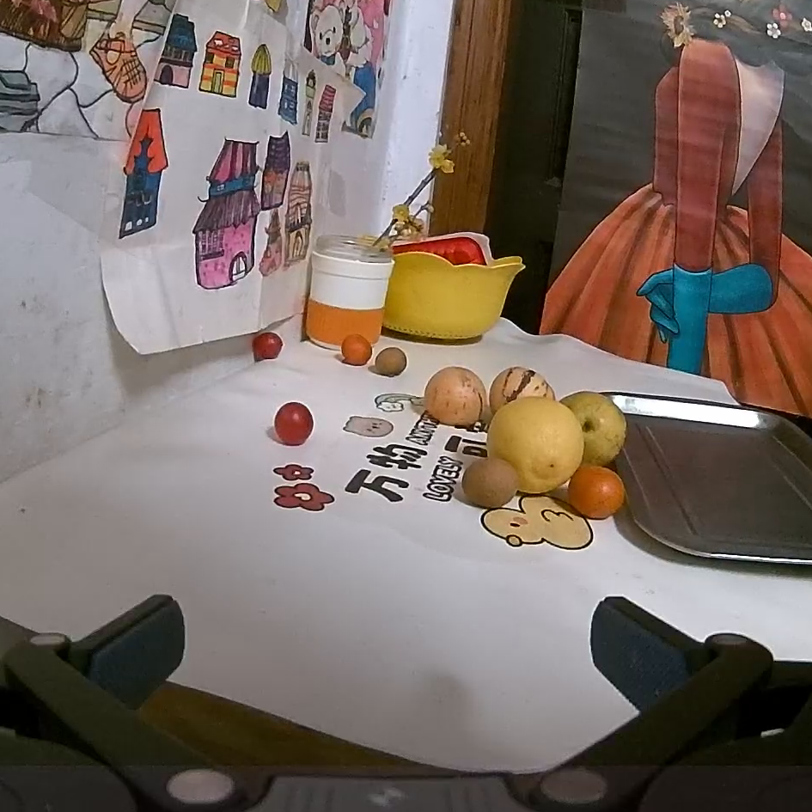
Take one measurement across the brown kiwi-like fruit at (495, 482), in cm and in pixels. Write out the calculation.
True size ≈ 3.1 cm
Endpoints: (461, 482), (518, 482)
Apparent size = 518 - 461 = 57 px
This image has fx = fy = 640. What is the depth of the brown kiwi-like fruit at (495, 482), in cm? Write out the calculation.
Distance from the camera = focal length · true size / apparent size = 640 · 3.1 / 57 = 34.8 cm
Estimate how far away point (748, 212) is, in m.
0.93
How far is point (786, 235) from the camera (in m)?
0.93
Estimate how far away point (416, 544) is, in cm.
30.0
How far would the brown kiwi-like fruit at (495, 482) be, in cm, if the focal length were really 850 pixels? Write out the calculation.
Distance from the camera = focal length · true size / apparent size = 850 · 3.1 / 57 = 46.2 cm
